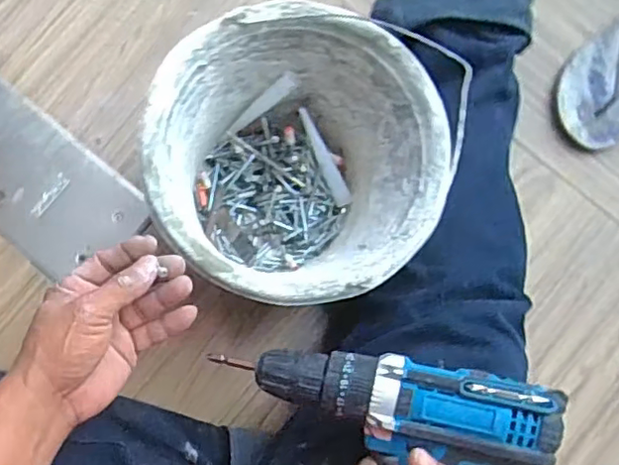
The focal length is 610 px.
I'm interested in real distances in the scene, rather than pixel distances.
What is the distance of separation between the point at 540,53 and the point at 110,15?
1.522 ft

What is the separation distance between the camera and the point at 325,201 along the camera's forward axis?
2.110 ft

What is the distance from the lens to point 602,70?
2.403 ft

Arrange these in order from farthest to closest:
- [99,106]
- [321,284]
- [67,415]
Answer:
[99,106] → [321,284] → [67,415]

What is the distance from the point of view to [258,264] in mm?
633

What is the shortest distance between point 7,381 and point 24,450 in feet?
0.151

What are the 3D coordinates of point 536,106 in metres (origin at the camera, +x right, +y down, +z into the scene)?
(0.231, -0.127, 0.723)

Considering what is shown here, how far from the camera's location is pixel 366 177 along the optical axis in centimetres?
62.6

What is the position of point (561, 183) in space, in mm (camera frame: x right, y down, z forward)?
(257, -45, 713)

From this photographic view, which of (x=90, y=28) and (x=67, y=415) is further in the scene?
(x=90, y=28)

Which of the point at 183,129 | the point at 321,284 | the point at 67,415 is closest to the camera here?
the point at 67,415

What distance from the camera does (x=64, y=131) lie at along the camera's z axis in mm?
626

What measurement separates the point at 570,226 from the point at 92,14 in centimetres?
55.5

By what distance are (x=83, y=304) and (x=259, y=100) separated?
30.2cm

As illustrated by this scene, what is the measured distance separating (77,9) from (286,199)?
1.011 feet

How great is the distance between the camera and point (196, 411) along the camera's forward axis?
59.1 cm

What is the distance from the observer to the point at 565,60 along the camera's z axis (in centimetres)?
74.0

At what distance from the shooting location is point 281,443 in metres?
0.507

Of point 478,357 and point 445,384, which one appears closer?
point 445,384

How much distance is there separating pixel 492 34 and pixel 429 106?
0.498ft

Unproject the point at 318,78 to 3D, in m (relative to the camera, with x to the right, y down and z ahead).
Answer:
(0.003, -0.138, 0.594)

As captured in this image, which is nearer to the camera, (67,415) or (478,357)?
(67,415)

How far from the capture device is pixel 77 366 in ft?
1.215
